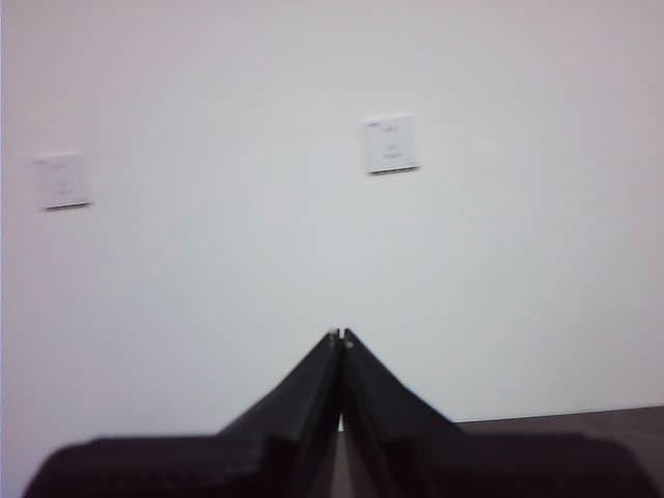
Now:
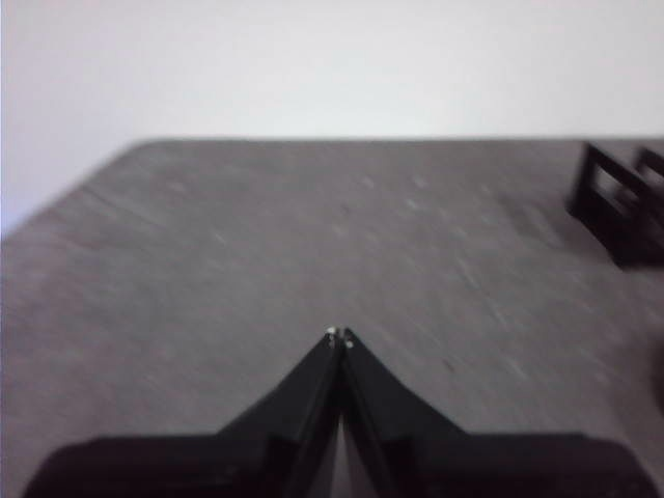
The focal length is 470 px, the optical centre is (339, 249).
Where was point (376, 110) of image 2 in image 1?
hidden
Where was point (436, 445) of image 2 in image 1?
on the gripper
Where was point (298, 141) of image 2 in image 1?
hidden
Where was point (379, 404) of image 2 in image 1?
on the gripper
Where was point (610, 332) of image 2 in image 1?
out of view
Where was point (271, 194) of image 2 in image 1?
out of view
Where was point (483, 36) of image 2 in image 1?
[476, 339]
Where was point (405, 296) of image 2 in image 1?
out of view
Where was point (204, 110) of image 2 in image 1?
hidden
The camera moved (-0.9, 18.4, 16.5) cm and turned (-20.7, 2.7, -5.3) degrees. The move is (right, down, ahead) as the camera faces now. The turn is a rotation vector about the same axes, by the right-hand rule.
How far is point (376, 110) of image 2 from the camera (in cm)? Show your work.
In image 1: hidden, so can't triangulate
Estimated depth: about 75.3 cm
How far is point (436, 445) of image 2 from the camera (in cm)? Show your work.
In image 1: it moves with the camera, so can't triangulate
Estimated depth: about 5.6 cm
